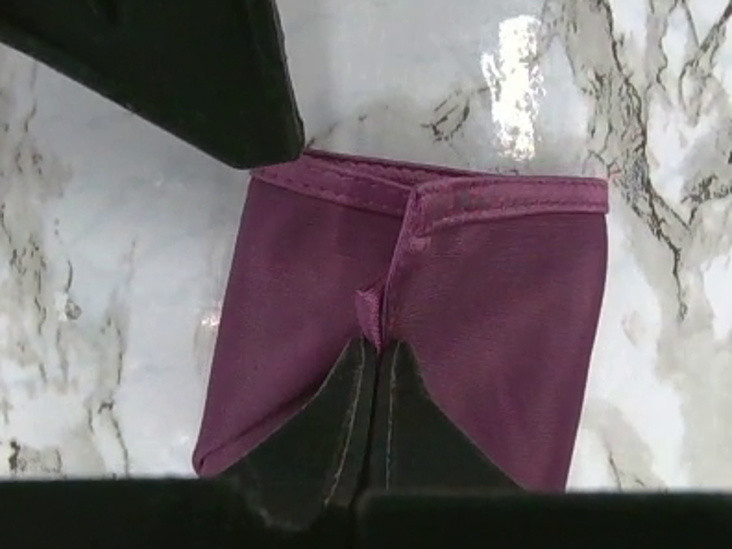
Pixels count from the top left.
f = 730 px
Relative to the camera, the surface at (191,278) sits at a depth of 17.8 cm.
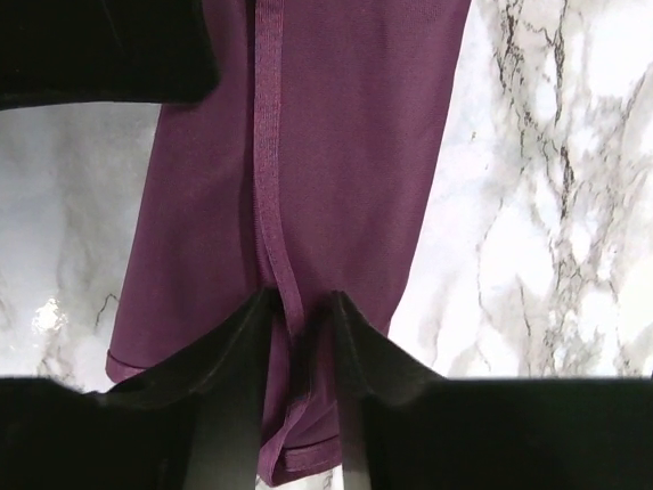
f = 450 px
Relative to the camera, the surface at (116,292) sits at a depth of 16.1 cm.
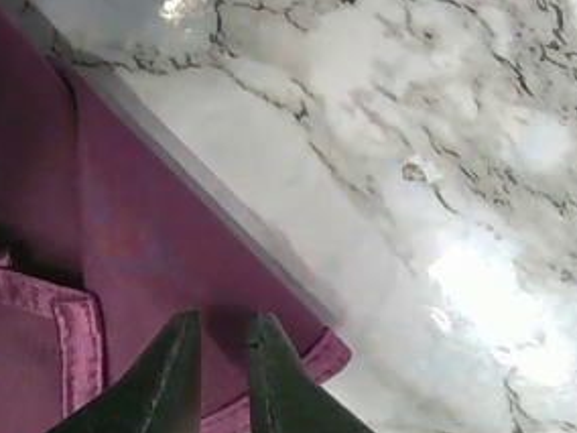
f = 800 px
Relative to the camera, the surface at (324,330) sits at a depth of 16.2 cm.
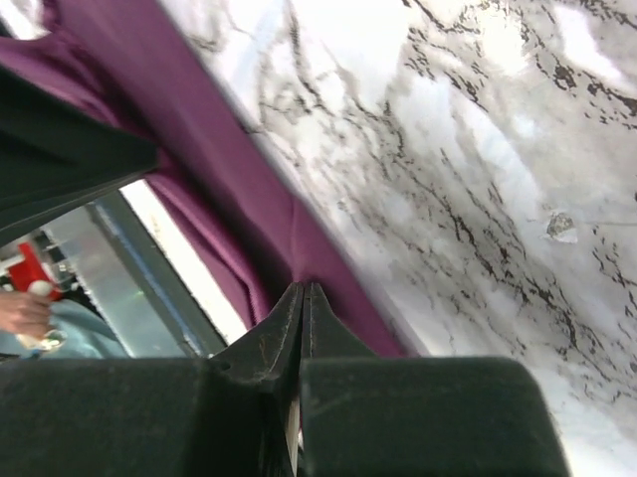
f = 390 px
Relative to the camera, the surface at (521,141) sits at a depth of 8.9 cm.
